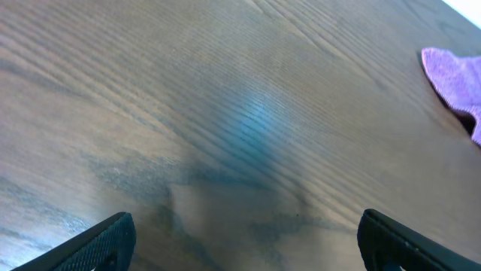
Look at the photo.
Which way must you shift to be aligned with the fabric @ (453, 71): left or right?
right
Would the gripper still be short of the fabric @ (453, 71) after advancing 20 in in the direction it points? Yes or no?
no
